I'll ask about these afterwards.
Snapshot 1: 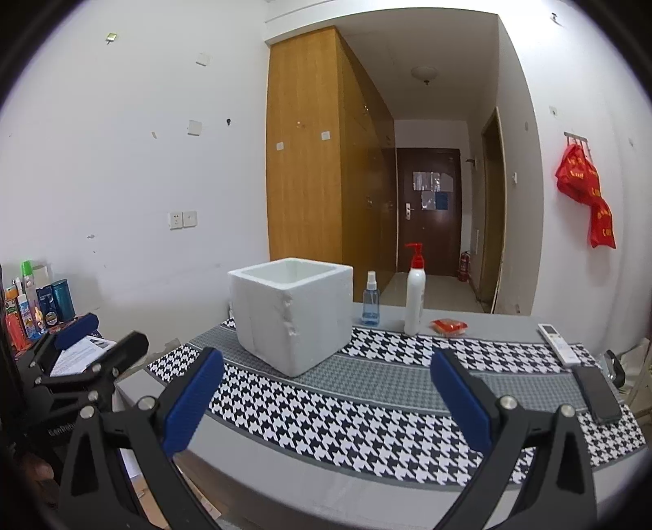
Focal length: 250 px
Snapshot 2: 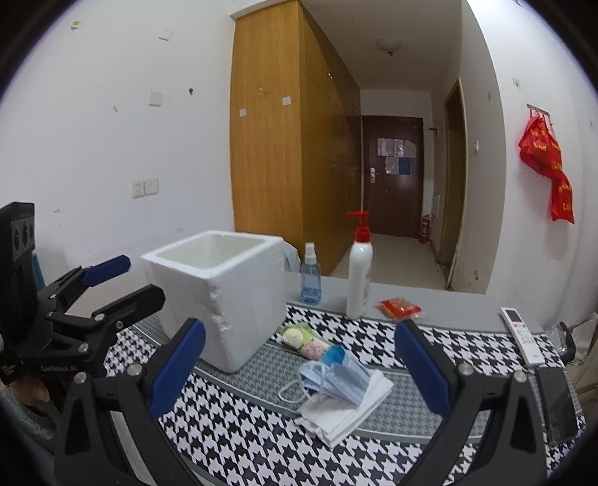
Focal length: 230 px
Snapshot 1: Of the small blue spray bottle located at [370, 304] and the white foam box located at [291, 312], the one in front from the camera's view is the white foam box.
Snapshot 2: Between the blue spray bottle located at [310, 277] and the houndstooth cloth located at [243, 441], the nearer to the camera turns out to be the houndstooth cloth.
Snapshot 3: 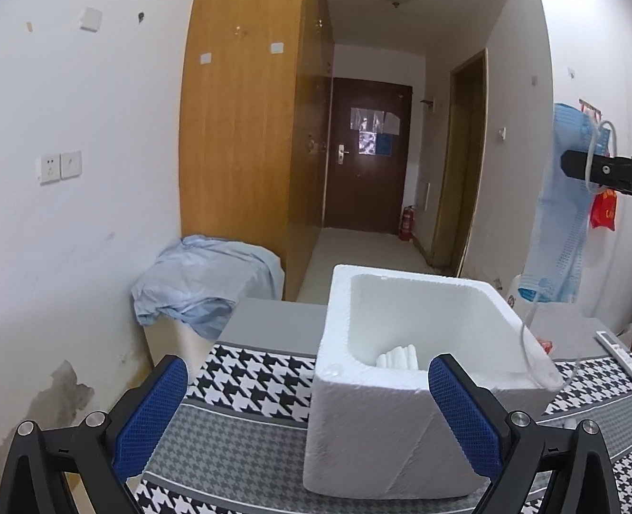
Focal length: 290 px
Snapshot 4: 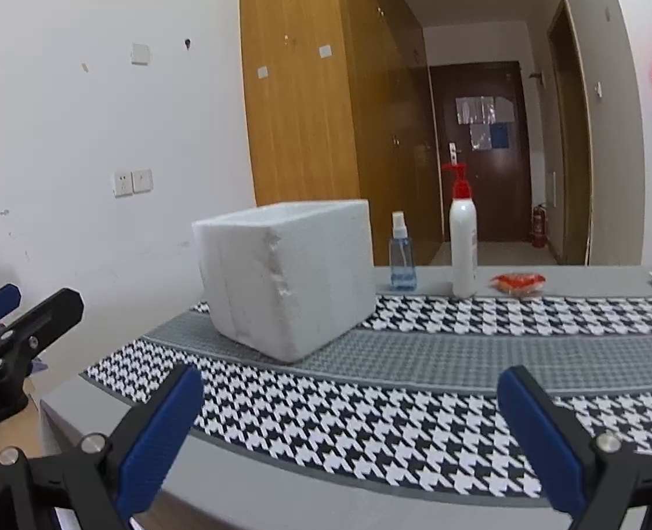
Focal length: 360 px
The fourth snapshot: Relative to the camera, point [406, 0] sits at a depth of 104.4 in.
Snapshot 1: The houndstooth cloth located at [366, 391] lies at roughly 14.1 in from the camera.
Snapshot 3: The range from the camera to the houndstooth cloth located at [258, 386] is 13.5 in.
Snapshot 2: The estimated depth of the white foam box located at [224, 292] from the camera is 10.2 in.
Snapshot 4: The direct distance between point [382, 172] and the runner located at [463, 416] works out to 70.2 in.
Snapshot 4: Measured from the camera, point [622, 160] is 45.3 in away.
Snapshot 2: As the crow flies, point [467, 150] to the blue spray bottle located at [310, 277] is 78.0 in.
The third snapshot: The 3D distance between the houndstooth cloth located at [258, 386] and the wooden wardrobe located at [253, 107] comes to 49.3 in.
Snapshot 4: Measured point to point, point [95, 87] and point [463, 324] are 53.1 in apart.
